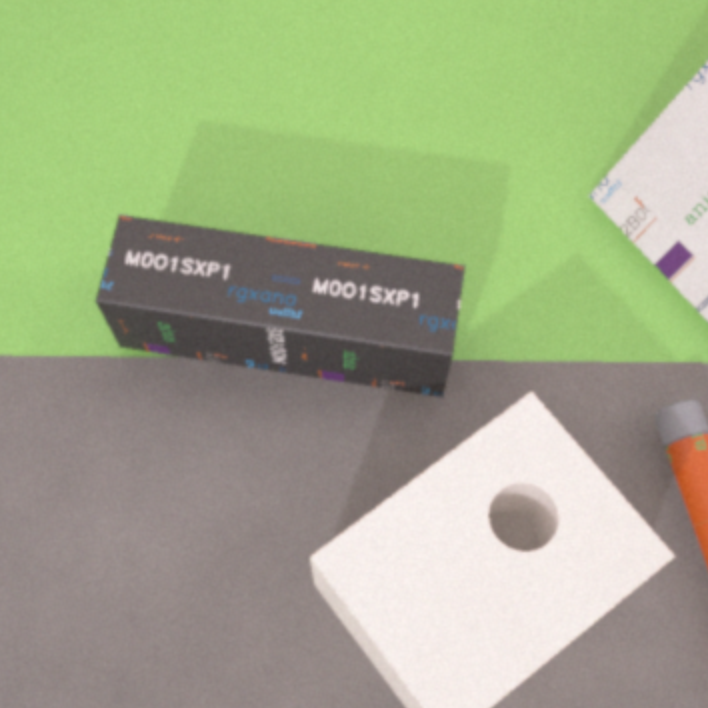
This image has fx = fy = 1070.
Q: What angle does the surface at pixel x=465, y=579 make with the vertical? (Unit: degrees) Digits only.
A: 90
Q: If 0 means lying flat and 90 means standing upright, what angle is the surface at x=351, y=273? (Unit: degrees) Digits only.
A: 0
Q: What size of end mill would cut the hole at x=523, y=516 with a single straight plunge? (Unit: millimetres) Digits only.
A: 23
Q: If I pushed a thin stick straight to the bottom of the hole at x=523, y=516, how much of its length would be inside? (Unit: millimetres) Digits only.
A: 40
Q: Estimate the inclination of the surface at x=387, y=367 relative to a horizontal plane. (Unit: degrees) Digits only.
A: 90
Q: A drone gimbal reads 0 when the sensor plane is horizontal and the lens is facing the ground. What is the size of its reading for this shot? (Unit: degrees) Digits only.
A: 22
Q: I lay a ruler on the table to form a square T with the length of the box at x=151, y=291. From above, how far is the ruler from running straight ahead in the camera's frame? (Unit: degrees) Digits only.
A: 9
